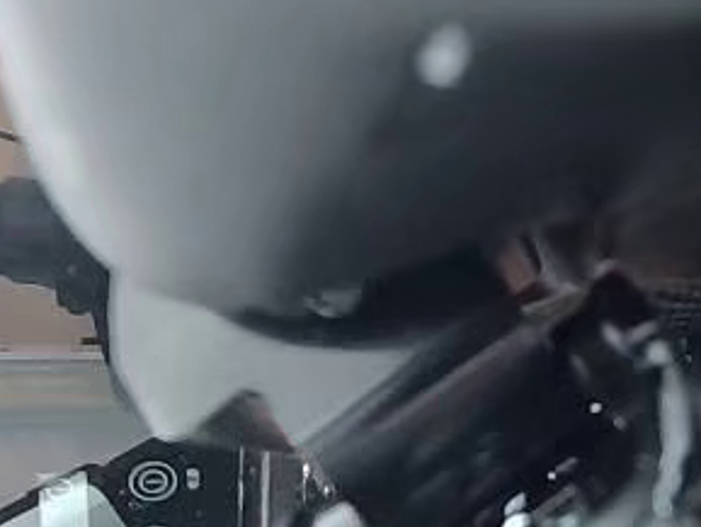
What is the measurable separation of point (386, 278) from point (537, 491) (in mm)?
24

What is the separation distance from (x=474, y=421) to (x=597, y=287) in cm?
1.7

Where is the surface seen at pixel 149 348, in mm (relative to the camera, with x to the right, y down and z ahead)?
(-20, 9, 79)

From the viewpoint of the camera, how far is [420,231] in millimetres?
62

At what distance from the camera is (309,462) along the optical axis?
0.07 metres

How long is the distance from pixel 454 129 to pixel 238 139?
0.61 inches

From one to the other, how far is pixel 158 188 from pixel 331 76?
1.7 centimetres

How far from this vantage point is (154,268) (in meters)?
0.07

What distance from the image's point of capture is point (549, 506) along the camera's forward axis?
0.06 m

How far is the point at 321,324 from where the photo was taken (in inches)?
2.84

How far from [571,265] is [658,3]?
23 mm

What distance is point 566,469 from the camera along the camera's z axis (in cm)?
6.4

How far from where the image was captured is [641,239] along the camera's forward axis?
63mm

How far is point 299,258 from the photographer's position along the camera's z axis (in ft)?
0.21

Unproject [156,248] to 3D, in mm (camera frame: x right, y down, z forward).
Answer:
(-16, -1, 67)

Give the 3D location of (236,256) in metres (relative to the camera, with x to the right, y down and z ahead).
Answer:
(-0.009, 0.000, 0.066)

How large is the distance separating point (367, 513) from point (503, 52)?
4.3cm

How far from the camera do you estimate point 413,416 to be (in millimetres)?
68
